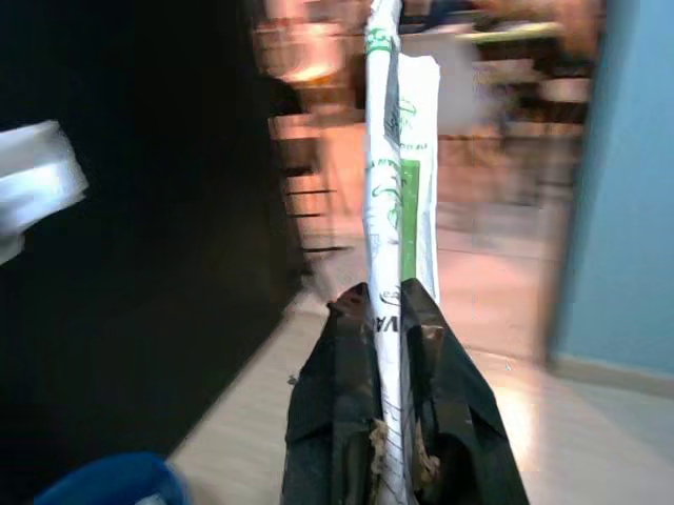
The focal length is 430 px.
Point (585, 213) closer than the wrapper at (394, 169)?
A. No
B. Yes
A
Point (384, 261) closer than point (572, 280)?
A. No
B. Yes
B
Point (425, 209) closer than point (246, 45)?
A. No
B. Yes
B
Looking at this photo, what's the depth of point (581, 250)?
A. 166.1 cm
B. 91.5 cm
B
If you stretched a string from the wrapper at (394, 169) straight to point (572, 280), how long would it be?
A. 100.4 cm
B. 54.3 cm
A
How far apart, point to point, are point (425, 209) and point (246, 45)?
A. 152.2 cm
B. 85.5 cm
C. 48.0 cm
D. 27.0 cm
B
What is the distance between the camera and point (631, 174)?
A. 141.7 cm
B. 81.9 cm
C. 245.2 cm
B
